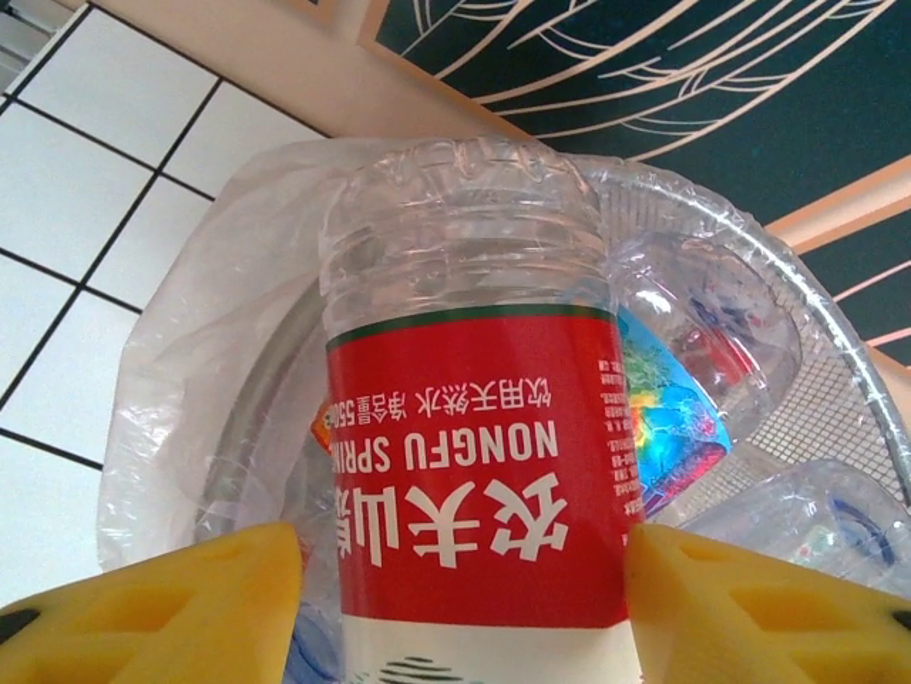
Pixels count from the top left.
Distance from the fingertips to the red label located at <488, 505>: 1.0 cm.
